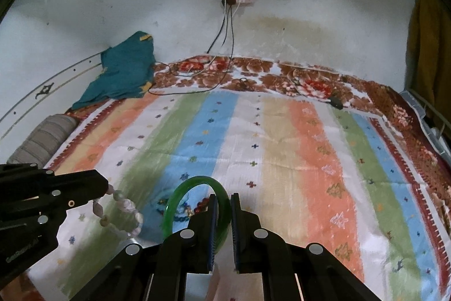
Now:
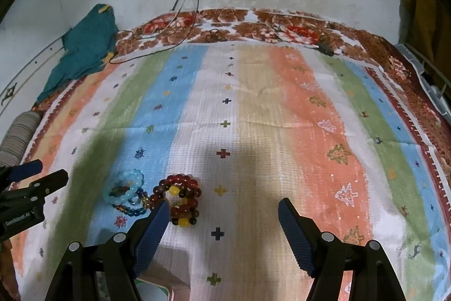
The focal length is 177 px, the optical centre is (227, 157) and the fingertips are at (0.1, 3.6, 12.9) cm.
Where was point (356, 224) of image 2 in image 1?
[346, 241]
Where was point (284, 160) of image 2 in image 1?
[294, 193]
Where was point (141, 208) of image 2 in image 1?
[186, 216]
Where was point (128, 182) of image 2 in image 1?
[174, 197]
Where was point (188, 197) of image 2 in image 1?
[224, 212]
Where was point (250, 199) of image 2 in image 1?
[268, 218]
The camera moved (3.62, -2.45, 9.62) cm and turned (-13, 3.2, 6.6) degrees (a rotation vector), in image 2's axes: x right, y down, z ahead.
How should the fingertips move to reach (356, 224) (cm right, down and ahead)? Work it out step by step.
Same point in image 1: (346, 241)
Lens distortion: too large to triangulate
Estimated depth ≈ 18.8 cm
Right of the camera ≈ 18.5 cm
Down from the camera ≈ 9.5 cm
Offset = (right, down, depth) − fingertips = (18.5, 9.5, 18.8) − (0.1, 3.6, 12.9) = (18.4, 5.9, 5.9) cm
Between the fingers? no
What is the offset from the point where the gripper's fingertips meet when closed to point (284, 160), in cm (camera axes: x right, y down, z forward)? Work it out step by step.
Same point in image 1: (294, 193)
Lens distortion: too large to triangulate
Estimated depth ≈ 25.0 cm
Right of the camera ≈ 8.4 cm
Down from the camera ≈ 0.3 cm
Offset = (right, down, depth) − fingertips = (8.4, 0.3, 25.0) − (0.1, 3.6, 12.9) = (8.3, -3.3, 12.1) cm
Between the fingers? no
